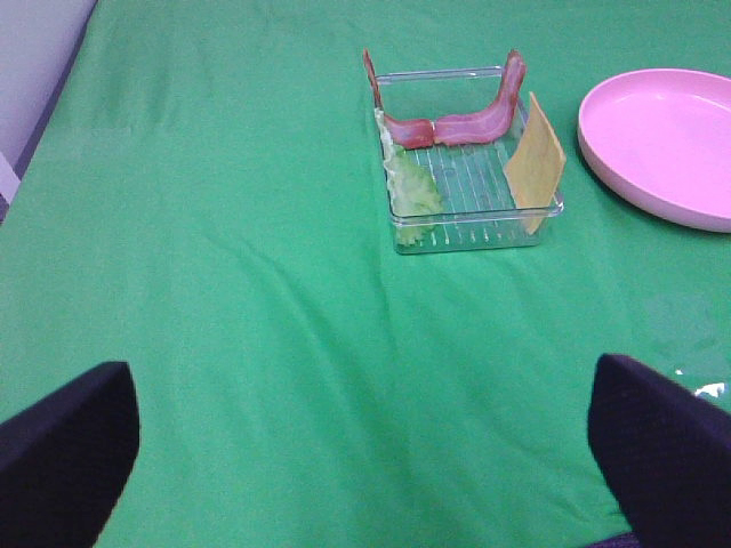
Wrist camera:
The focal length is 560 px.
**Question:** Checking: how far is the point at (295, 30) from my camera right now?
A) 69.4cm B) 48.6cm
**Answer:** A) 69.4cm

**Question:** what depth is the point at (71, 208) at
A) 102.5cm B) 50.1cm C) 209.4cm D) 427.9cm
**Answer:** B) 50.1cm

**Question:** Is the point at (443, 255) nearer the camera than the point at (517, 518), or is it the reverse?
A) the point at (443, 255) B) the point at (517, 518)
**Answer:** B) the point at (517, 518)

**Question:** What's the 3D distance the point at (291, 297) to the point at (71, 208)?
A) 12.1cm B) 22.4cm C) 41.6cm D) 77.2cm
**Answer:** B) 22.4cm

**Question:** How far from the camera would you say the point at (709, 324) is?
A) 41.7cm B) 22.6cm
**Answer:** A) 41.7cm

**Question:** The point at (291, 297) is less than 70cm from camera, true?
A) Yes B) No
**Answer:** A) Yes

